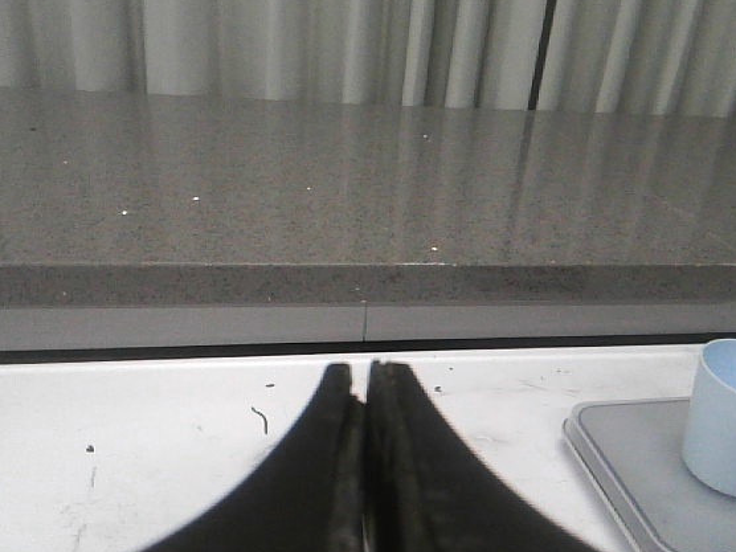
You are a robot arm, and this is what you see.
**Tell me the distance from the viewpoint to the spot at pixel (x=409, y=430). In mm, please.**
It's roughly 94 millimetres from the lens.

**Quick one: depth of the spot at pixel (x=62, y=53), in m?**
Close to 1.081 metres.

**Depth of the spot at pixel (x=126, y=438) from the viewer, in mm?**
495 millimetres, roughly.

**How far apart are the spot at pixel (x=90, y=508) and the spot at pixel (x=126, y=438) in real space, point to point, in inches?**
Somewhere around 2.7 inches.

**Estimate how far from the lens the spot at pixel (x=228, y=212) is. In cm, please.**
Around 65.7 centimetres.

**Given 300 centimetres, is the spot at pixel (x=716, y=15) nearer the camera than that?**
yes

